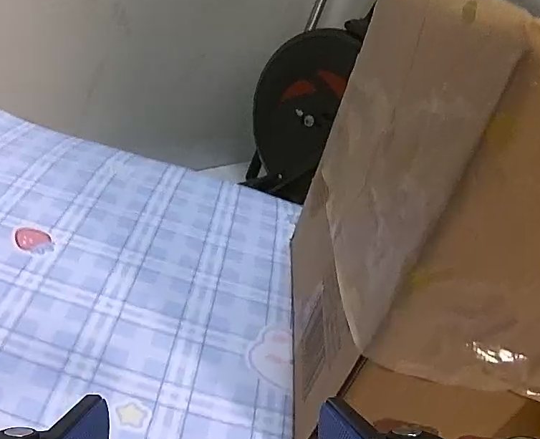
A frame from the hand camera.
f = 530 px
> Give me the depth of the surface at (415,376).
A) 33.5 centimetres
B) 19.6 centimetres
B
> camera to the surface at (438,265) distance pls
A) 17.1 centimetres
B) 26.7 centimetres
A
> closer to camera: the surface at (409,289) or the surface at (353,166)?
A) the surface at (409,289)
B) the surface at (353,166)
A
> How much further from the camera does the surface at (316,116) appear to be than the surface at (397,329)?
A) 29.6 centimetres
B) 110.6 centimetres
C) 15.3 centimetres
D) 57.2 centimetres
B
> What is the depth value of the surface at (304,299)?
A) 7.9 centimetres
B) 15.9 centimetres
C) 3.9 centimetres
D) 31.9 centimetres
D
> How far off is the surface at (409,289) from the surface at (353,166)?
A) 3.7 centimetres
B) 6.5 centimetres
C) 19.9 centimetres
D) 11.4 centimetres
D
> Not the pixel distance, the real one: how far is the surface at (316,116) from the surface at (397,329)?
A) 114.6 centimetres
B) 370.2 centimetres
C) 206.0 centimetres
A
